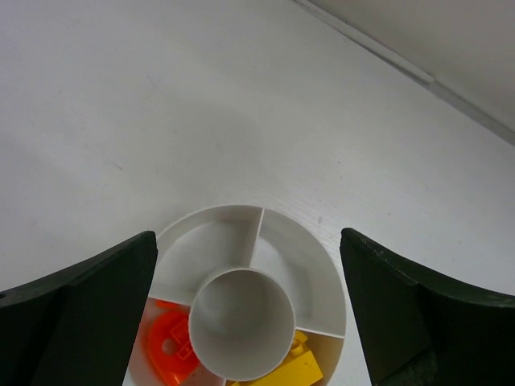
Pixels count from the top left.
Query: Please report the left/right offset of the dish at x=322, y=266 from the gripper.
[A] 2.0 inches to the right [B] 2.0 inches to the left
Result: [A]
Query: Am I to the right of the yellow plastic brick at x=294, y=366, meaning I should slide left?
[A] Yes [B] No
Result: [B]
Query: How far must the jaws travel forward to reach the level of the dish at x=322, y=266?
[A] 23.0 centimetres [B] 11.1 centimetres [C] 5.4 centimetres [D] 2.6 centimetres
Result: [D]
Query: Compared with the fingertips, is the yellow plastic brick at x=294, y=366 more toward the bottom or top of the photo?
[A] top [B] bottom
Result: [B]
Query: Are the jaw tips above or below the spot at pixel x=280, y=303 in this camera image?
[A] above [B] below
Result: [A]
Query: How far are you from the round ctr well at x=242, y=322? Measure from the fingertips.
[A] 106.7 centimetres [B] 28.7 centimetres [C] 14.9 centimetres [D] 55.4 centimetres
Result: [C]
